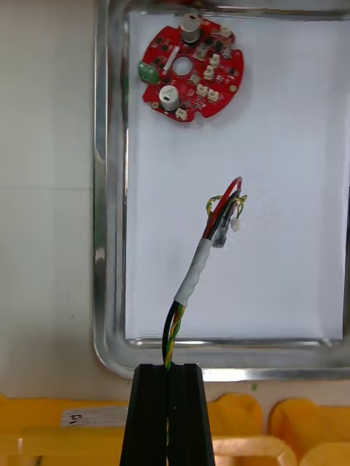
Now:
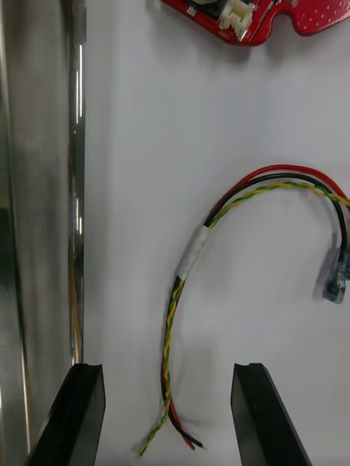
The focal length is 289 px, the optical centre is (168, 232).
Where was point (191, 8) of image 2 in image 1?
[166, 111]
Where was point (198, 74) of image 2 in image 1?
[171, 133]
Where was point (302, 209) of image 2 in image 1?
[221, 184]
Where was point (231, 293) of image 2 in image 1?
[195, 225]
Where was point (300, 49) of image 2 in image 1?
[209, 121]
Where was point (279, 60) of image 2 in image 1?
[201, 126]
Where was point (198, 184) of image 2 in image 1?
[175, 176]
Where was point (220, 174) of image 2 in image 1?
[184, 171]
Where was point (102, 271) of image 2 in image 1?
[135, 218]
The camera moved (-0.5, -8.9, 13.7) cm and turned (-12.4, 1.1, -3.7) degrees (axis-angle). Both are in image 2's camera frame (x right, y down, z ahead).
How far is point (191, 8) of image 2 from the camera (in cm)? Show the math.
In image 1: (166, 111)
Lens distortion: too large to triangulate
Depth by eye ≈ 8.9 cm
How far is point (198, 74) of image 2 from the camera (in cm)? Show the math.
In image 1: (171, 133)
Lens distortion: small
With the camera's turn undone = (171, 133) rotated by (12.4, -1.1, 3.7) degrees = (175, 57)
Parallax in x = 175 - 198 = -23 px
Pixels from centre = 175 - 168 = 7 px
Depth = (focal length × move right - pixels from centre × move ahead) / parallax = (289 × (-0.5) - 7 × 13.7) / (-23) = (-144.5 - 95.9) / (-23) = -240.4 / (-23) = 10.5 cm
